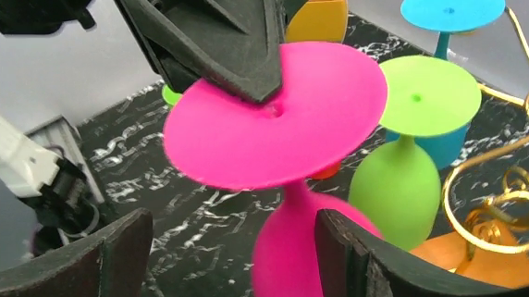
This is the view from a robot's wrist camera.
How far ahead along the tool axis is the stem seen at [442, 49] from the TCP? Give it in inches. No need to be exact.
About 8 in.

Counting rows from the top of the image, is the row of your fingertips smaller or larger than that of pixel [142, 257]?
The row number is smaller for the fingertips.

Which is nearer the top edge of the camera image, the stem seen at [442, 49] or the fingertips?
The stem seen at [442, 49] is nearer the top of the camera image than the fingertips.

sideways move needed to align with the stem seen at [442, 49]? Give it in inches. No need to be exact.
Just about 7 in to the right.

